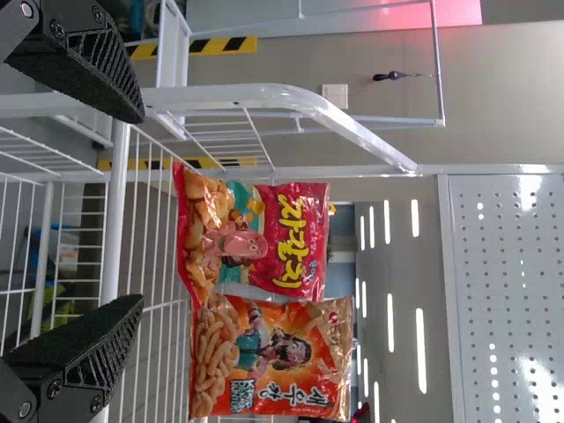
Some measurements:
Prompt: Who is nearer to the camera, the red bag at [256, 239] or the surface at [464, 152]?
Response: Should be the red bag at [256, 239].

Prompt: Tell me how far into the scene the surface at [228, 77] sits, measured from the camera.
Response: About 1.67 m.

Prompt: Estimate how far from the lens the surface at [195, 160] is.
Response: Roughly 1.61 m from the viewpoint.

